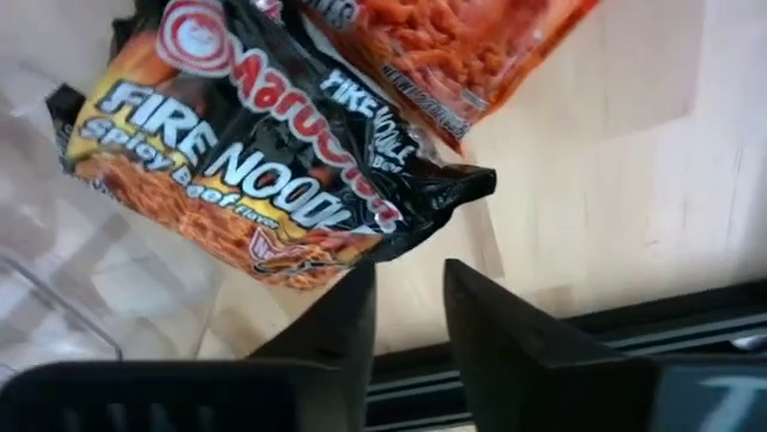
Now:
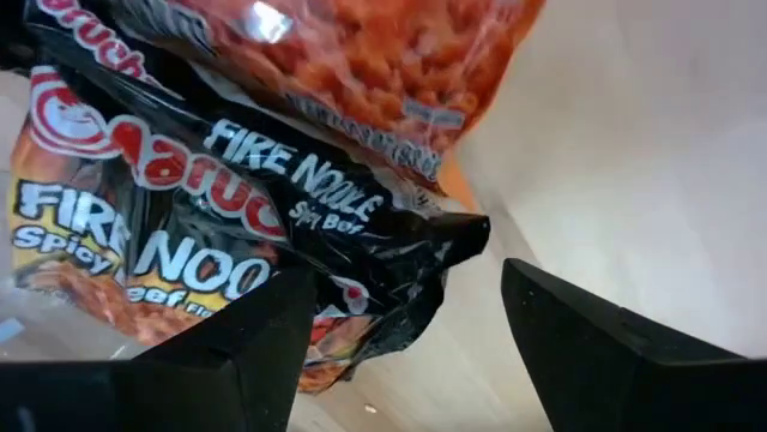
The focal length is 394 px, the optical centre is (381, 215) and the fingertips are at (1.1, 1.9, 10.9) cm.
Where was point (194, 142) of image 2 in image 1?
[303, 80]
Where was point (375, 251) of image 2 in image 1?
[412, 187]
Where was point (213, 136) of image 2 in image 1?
[330, 80]
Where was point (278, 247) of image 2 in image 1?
[332, 172]
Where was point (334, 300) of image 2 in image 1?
[368, 220]
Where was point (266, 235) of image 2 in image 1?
[328, 161]
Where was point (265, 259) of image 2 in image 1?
[317, 179]
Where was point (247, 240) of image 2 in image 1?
[309, 161]
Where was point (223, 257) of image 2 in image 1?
[284, 172]
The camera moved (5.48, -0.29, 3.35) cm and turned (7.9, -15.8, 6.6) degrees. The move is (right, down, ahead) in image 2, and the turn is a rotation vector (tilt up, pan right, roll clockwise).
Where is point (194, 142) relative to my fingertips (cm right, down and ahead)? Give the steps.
Match in image 1: (303, 80)
Lens distortion: small
Without the rotation = (303, 80) rotated by (-7.9, 15.8, -6.6) degrees = (402, 144)
Parallax in x = 402 - 194 = 208 px
Pixels from centre = 402 - 381 = 21 px
Depth = (focal length * move right - pixels from centre * move ahead) / parallax = (394 * 5.48 - 21 * 3.35) / 208 = (2159.12 - 70.35) / 208 = 2088.77 / 208 = 10.0 cm
Right of the camera = (x - centre x) * depth / focal length = (194 - 381) * 10.0 / 394 = -4.7 cm
Down from the camera = (y - centre y) * depth / focal length = (142 - 215) * 10.0 / 394 = -1.9 cm
Offset = (right, down, depth) - fingertips = (-4.7, -1.9, 10.0) - (1.1, 1.9, 10.9) = (-5.8, -3.8, -0.9) cm
Would closing now pinch that exact spot? no
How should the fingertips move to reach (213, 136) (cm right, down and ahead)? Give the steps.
Match in image 1: (330, 80)
Lens distortion: small
Without the rotation = (330, 80) rotated by (-7.9, 15.8, -6.6) degrees = (428, 139)
Parallax in x = 428 - 213 = 215 px
Pixels from centre = 428 - 381 = 47 px
Depth = (focal length * move right - pixels from centre * move ahead) / parallax = (394 * 5.48 - 47 * 3.35) / 215 = (2159.12 - 157.45) / 215 = 2001.67 / 215 = 9.3 cm
Right of the camera = (x - centre x) * depth / focal length = (213 - 381) * 9.3 / 394 = -4.0 cm
Down from the camera = (y - centre y) * depth / focal length = (136 - 215) * 9.3 / 394 = -1.9 cm
Offset = (right, down, depth) - fingertips = (-4.0, -1.9, 9.3) - (1.1, 1.9, 10.9) = (-5.1, -3.8, -1.6) cm
Would closing now pinch that exact spot? no
